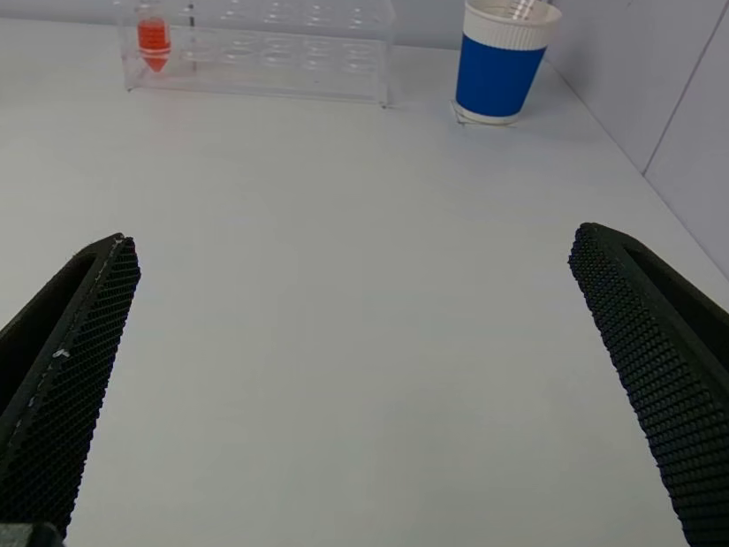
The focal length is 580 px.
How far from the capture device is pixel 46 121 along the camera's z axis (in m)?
0.437

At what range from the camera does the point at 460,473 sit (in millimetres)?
243

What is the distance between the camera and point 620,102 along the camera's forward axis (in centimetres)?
51.2

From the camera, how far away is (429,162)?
0.452m

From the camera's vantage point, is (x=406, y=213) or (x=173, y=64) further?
(x=173, y=64)

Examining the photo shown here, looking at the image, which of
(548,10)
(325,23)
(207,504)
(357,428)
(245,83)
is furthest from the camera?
(325,23)

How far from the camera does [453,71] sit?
611mm

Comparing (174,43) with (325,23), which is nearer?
(174,43)

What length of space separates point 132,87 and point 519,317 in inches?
15.45

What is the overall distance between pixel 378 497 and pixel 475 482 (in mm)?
42

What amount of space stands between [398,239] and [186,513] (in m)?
0.211

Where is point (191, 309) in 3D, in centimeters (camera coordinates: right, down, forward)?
(-9.2, 1.9, 29.7)

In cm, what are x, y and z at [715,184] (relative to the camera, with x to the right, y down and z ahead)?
(22.6, -5.8, 39.4)

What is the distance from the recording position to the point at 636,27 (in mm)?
493

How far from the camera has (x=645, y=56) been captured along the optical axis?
477 millimetres

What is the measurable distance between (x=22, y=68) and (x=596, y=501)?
573 mm

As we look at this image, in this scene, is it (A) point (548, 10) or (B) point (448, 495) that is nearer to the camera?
(B) point (448, 495)

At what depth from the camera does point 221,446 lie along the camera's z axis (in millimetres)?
237

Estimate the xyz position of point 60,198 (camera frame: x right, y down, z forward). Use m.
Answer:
(-0.199, -0.049, 0.359)

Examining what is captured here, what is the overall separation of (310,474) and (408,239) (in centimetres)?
17.8

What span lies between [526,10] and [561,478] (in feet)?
1.300

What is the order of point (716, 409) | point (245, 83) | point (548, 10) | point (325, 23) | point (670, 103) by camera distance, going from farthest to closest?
1. point (325, 23)
2. point (245, 83)
3. point (548, 10)
4. point (670, 103)
5. point (716, 409)

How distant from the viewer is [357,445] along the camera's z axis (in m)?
0.247
